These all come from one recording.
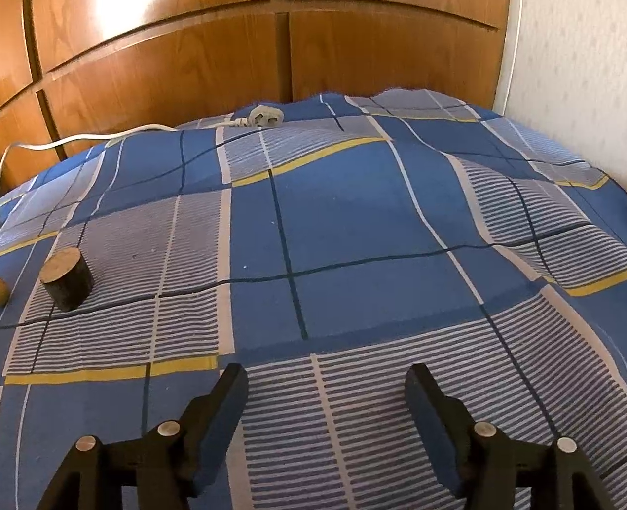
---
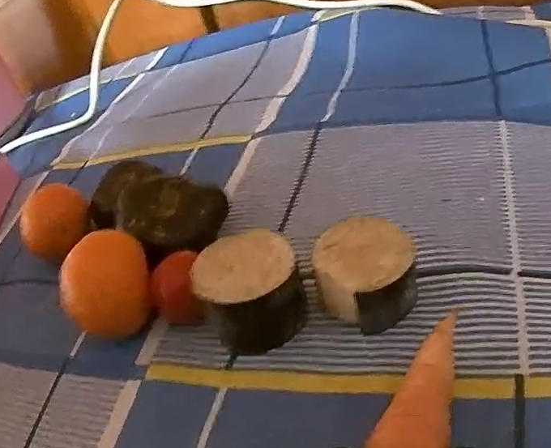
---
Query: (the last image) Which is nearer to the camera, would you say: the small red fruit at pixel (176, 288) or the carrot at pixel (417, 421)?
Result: The carrot.
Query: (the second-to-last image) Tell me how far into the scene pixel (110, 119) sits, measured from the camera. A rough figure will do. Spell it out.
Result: Three hundred forty-nine millimetres.
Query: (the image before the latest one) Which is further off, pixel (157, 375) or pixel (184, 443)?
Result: Pixel (157, 375).
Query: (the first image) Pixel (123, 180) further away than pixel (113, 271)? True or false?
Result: True.
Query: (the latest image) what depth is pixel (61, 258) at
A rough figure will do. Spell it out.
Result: Two hundred thirty-nine millimetres.
